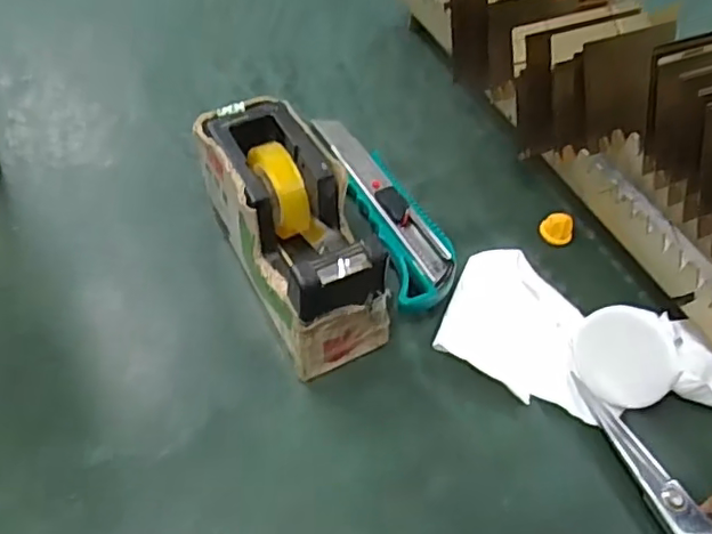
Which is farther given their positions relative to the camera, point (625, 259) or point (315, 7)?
point (315, 7)

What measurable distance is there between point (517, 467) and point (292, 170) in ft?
0.620

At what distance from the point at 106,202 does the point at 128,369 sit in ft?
0.409

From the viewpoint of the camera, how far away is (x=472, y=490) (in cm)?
32.3

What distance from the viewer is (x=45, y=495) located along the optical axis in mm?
299

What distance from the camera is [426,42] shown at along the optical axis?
21.36 inches

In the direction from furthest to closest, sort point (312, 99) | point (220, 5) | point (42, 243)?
1. point (220, 5)
2. point (312, 99)
3. point (42, 243)

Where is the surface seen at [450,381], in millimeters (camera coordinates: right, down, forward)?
(51, 62, 354)

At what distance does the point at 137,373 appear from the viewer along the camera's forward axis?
342mm

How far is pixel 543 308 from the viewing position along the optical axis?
0.385 meters

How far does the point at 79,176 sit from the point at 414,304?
0.231m

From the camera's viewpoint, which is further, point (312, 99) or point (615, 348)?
point (312, 99)

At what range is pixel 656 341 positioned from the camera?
1.102ft

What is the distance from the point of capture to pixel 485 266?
1.296 ft

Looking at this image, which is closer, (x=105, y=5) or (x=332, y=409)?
(x=332, y=409)

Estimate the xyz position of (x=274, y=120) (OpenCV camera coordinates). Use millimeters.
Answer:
(-45, -81, 366)

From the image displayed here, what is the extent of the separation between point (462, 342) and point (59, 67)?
33.5 centimetres

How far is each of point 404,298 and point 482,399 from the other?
6.8 centimetres

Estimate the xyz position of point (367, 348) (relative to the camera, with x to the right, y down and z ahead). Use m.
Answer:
(0.007, 0.045, 0.365)

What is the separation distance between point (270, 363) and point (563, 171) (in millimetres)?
225

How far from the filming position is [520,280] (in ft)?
1.292

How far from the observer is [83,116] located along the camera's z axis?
17.47 inches

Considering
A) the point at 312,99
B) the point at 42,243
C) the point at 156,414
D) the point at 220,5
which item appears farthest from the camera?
the point at 220,5
